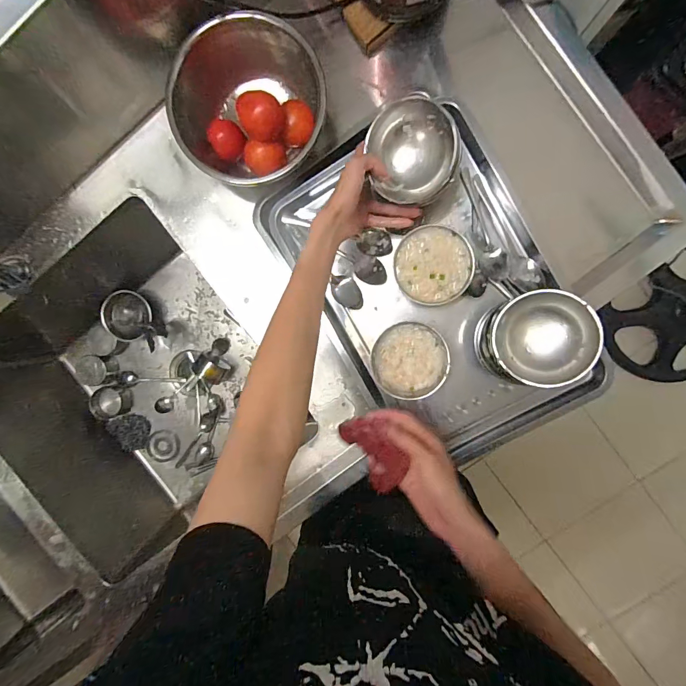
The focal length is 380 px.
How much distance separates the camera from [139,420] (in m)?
0.964

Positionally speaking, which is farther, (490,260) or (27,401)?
(27,401)

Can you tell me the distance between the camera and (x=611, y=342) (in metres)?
1.402

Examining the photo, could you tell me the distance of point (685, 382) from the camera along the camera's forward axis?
56.89 inches

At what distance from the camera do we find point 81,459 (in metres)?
1.015

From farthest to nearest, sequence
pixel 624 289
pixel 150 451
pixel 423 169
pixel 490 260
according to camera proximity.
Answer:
pixel 624 289 > pixel 150 451 > pixel 490 260 > pixel 423 169

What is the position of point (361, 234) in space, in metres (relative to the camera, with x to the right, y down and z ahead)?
(0.028, -0.164, 0.573)

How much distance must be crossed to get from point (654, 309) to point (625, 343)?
0.146 meters

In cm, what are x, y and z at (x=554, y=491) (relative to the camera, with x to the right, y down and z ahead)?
(99.7, 70.1, 178.2)

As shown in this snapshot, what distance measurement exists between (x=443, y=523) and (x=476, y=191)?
44.9 cm

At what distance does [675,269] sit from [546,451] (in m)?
0.906

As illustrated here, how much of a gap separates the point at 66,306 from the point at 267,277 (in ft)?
2.121

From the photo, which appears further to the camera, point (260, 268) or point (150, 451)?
point (150, 451)

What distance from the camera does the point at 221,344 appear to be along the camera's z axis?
0.946 m

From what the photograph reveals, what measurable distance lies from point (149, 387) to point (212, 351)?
19.0 centimetres

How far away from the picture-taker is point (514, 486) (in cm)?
188.1

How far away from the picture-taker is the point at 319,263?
0.416 metres

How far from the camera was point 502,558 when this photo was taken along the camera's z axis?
1.265 ft

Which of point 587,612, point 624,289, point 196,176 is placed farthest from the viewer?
point 587,612

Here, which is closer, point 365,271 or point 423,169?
point 423,169

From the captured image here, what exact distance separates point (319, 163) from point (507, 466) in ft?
5.785

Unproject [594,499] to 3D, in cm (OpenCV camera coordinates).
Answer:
(112.2, 69.6, 168.6)

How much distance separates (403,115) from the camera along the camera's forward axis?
1.498ft
